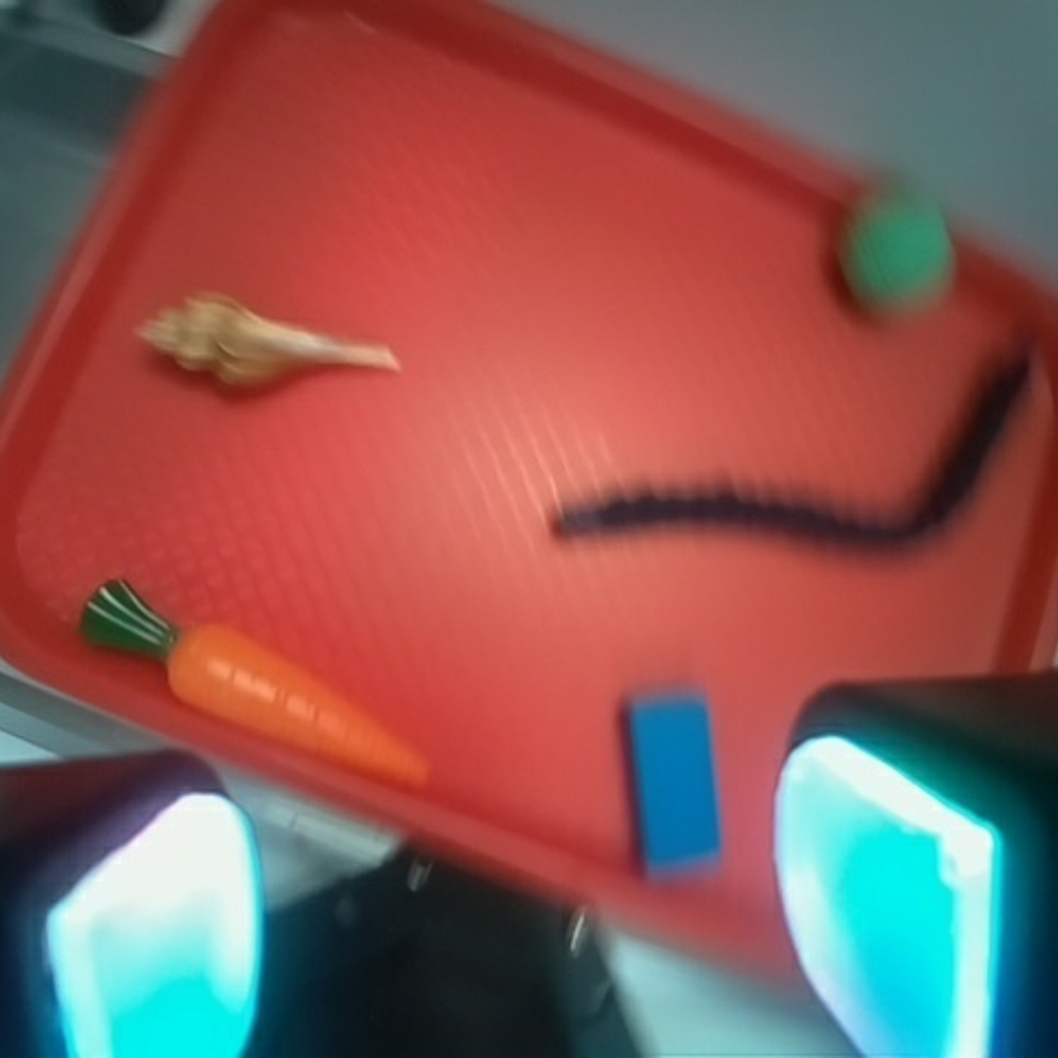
With y measured downward from the top of the image, whose center has the lower y number, the carrot at pixel 265,679 or the shell at pixel 252,344?
A. the carrot B. the shell
B
In the camera image, the carrot at pixel 265,679 is present on which side of the worm at pixel 803,512: right or left?
A. left B. right
A
If the left and right halves of the photo were swapped, would the worm at pixel 803,512 end up in the right half?
A. yes B. no
B
To get the tray at pixel 58,439 centred in the shot as soon as possible, should the camera turn left or right?
A. right B. left
B
